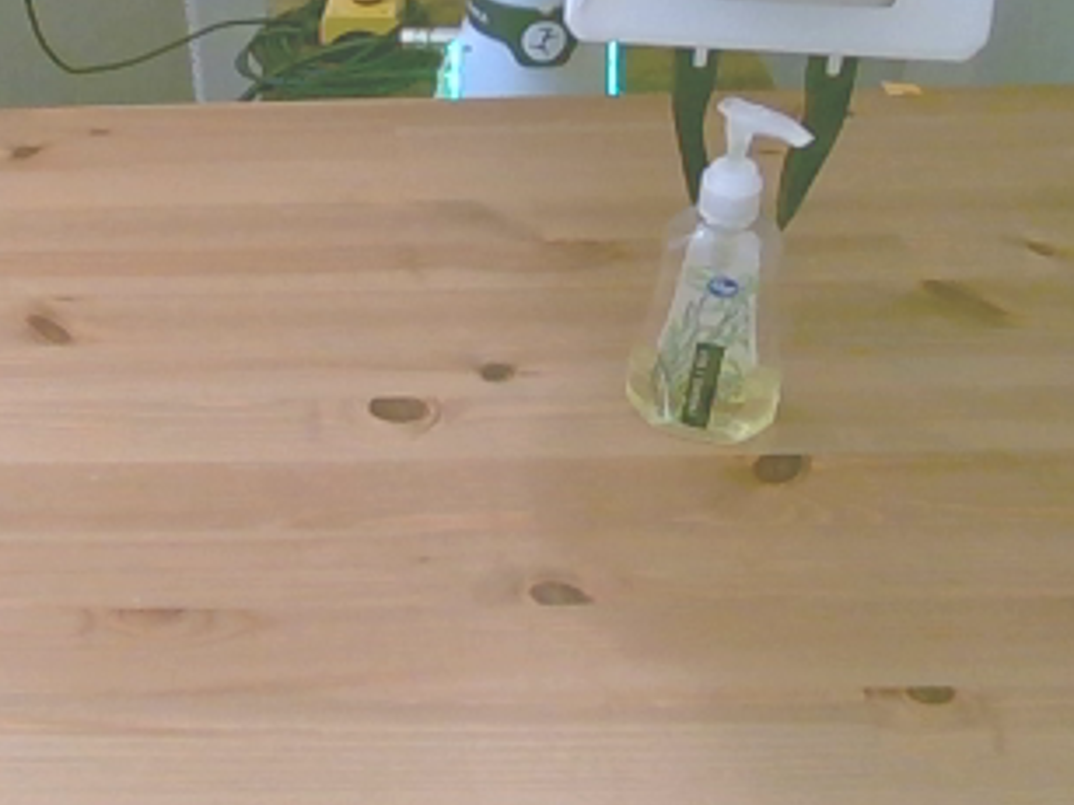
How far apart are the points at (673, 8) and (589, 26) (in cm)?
4.0
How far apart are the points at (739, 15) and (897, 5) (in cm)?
7.1
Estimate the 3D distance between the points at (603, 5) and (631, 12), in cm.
1.4
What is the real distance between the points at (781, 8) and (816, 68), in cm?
4.0
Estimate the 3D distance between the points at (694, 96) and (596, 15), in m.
0.066
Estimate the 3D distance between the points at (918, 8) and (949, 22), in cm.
1.6
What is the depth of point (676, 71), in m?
0.681
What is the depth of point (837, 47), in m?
0.658
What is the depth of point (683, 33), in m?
0.665
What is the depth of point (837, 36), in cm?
65.4
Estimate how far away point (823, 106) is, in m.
0.678
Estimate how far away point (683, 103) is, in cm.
68.7
